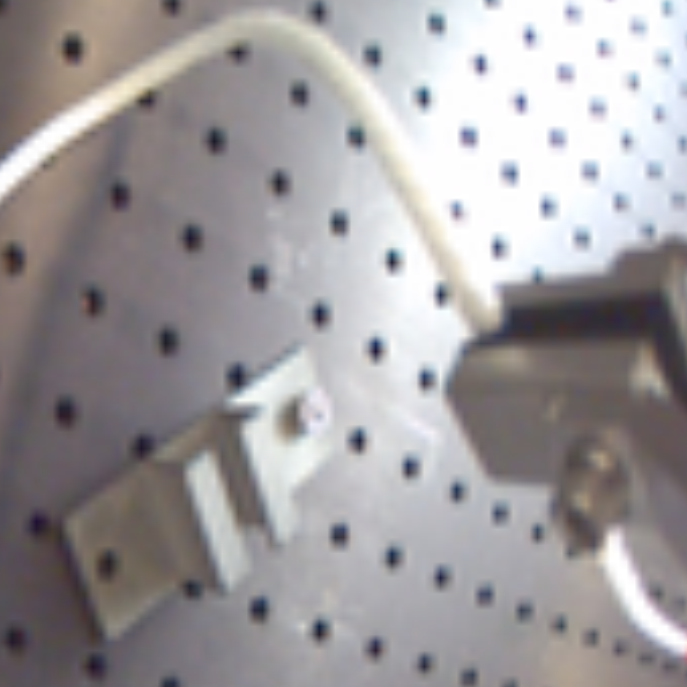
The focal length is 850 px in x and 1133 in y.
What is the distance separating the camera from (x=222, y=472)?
246 millimetres

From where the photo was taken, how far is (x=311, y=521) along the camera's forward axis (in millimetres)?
272

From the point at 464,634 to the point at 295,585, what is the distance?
0.263 ft

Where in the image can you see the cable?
(391, 141)

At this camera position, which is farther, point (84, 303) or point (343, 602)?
point (343, 602)

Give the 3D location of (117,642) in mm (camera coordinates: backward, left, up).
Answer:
(-230, 64, -64)

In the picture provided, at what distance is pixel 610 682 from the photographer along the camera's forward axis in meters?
0.369

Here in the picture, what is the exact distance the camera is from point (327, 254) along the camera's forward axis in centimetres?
27.9

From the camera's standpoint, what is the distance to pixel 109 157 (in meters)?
0.234

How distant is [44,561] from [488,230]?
0.629 feet

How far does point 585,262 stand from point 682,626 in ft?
0.501

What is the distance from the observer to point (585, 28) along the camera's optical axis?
373 millimetres

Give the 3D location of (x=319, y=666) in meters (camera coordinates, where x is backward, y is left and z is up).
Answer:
(-0.272, 0.008, -0.080)

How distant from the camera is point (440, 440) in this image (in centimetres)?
30.7

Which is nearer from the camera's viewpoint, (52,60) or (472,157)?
(52,60)

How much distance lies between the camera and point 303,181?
0.275m

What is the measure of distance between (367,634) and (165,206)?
5.02 inches

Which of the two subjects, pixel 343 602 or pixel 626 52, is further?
pixel 626 52
